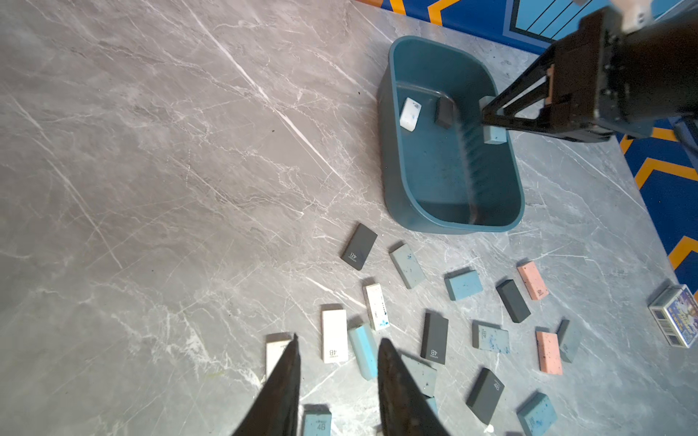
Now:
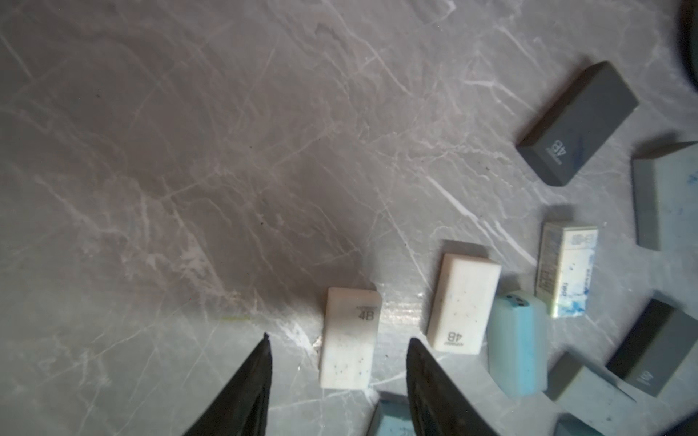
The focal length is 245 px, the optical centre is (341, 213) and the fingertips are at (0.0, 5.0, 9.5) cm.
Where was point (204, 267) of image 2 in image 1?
[198, 346]
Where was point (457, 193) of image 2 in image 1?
[321, 282]
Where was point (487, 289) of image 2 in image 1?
[342, 322]
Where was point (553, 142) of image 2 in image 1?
[350, 253]
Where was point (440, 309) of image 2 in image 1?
[323, 339]
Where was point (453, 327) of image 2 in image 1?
[330, 347]
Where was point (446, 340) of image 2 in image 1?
[329, 355]
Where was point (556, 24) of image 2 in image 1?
[342, 212]
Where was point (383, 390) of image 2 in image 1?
[305, 404]
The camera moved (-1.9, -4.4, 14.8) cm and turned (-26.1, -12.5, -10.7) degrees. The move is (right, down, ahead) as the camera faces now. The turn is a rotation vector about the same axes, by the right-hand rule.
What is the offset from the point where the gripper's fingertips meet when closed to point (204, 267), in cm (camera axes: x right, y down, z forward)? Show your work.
Same point in image 1: (198, 346)
Lens distortion: small, but non-square pixels can throw off triangulation
Estimated depth ≈ 11.1 cm
Right of the camera = (x - centre x) · depth / focal length = (204 - 341) · 11.1 / 245 = -6.2 cm
Down from the camera = (y - centre y) · depth / focal length = (267 - 213) · 11.1 / 245 = 2.4 cm
From the fingertips = (right, down, depth) - fingertips = (-6.2, 2.4, 11.1) - (0.0, 5.0, 9.5) = (-6.2, -2.6, 1.6) cm
If I closed now, would that point be between the fingertips? no
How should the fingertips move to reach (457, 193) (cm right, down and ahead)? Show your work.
Same point in image 1: (321, 282)
Lens distortion: small
With the camera's turn undone = (321, 282) rotated by (26.1, 12.5, 10.7) degrees = (373, 169)
Shift in x = 373 - 457 = -84 px
Pixels from centre = 373 - 341 = 32 px
Depth = (focal length · move right - pixels from centre · move ahead) / shift = (245 · (-1.9) - 32 · 14.8) / (-84) = (-465.5 - 473.6) / (-84) = -939.1 / (-84) = 11.2 cm
Right of the camera = (x - centre x) · depth / focal length = (457 - 341) · 11.2 / 245 = 5.3 cm
Down from the camera = (y - centre y) · depth / focal length = (193 - 213) · 11.2 / 245 = -0.9 cm
From the fingertips = (right, down, depth) - fingertips = (5.3, -0.9, 11.2) - (0.0, 5.0, 9.5) = (5.3, -5.9, 1.7) cm
If I closed now, would that point be between the fingertips? no
